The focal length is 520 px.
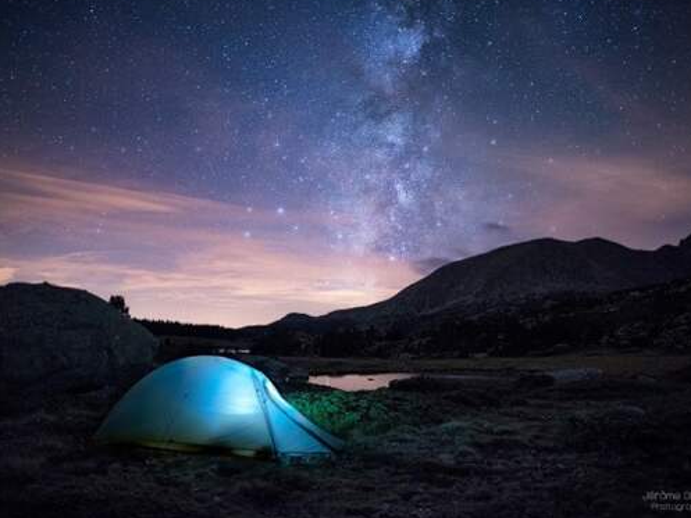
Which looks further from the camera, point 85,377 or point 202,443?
point 85,377

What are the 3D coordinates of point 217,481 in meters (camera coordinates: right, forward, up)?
(-2.24, 9.21, -3.91)

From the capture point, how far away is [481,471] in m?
9.89

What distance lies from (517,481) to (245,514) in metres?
4.76

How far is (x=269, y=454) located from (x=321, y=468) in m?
1.12

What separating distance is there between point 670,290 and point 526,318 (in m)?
19.0

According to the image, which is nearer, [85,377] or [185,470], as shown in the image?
[185,470]

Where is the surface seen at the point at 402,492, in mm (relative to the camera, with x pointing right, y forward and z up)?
(954, 8663, -3902)

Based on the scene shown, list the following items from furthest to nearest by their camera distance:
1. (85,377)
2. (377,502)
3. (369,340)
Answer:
(369,340), (85,377), (377,502)

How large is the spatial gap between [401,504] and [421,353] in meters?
60.2

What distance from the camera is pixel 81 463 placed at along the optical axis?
32.1 ft

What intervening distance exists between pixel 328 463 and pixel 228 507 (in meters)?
3.23

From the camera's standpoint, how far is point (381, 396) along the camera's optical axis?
18760 mm

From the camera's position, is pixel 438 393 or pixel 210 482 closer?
pixel 210 482

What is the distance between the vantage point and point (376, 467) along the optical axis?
10498mm

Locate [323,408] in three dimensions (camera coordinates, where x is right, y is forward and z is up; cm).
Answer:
(-66, 1561, -449)

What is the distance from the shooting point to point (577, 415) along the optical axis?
562 inches

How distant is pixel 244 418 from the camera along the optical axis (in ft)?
36.2

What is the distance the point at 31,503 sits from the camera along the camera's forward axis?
734cm

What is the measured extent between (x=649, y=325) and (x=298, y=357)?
125 feet

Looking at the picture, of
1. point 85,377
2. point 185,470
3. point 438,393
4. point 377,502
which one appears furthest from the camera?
point 438,393

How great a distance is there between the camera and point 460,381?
3029cm

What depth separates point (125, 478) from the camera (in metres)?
9.05
